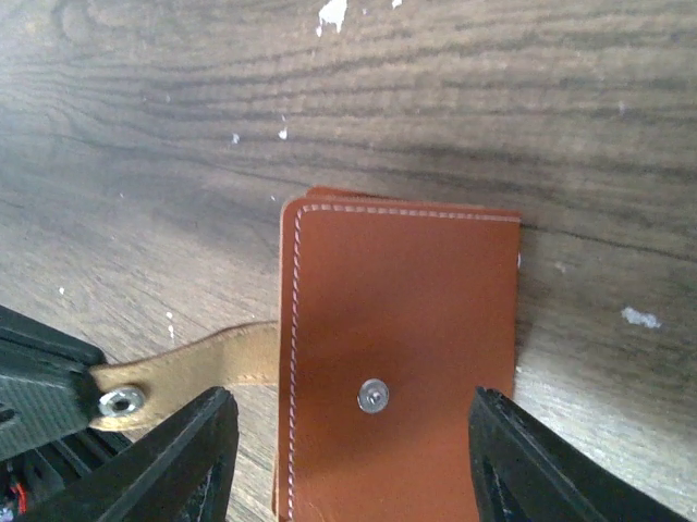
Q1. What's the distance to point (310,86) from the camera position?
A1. About 7.6 inches.

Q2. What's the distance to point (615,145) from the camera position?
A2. About 5.0 inches.

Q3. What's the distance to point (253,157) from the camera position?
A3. About 8.3 inches.

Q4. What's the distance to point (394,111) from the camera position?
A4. About 6.6 inches.

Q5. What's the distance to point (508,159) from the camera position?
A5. About 5.7 inches.

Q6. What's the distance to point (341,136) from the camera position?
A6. About 7.2 inches.

